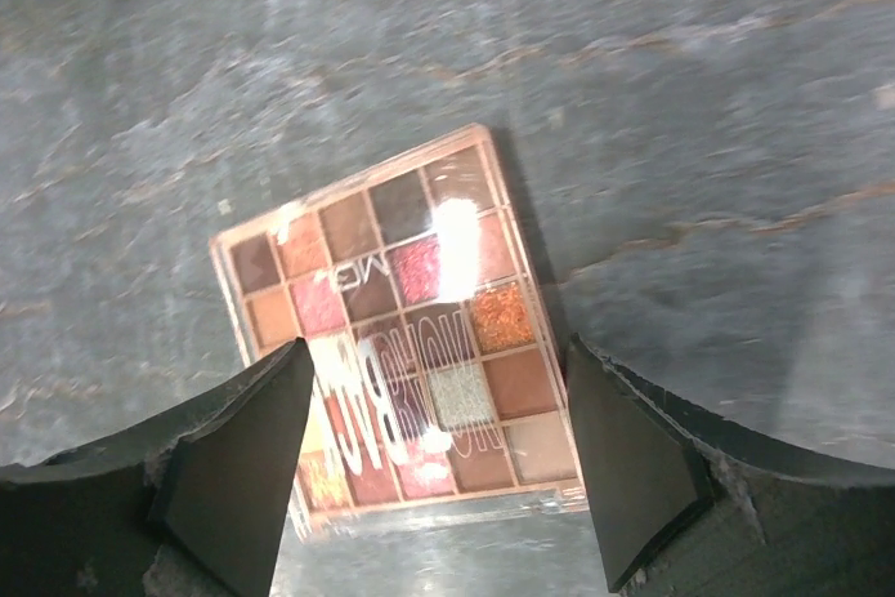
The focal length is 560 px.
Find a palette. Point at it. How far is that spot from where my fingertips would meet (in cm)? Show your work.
Where the fingertips would meet: pixel (436, 352), depth ≈ 15.0 cm
Palette: pixel (379, 268), depth ≈ 17.1 cm
Forward = object depth − fingertip depth = 17.1 − 15.0 = 2.1 cm
Right of the fingertips ≈ -1.8 cm
Down from the fingertips ≈ -2.3 cm
Distance = √(forward² + right² + down²) = √(2.1² + (-1.8)² + (-2.3)²) = 3.6 cm
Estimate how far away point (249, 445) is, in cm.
10.1
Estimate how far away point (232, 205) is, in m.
0.194
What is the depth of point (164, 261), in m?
0.210
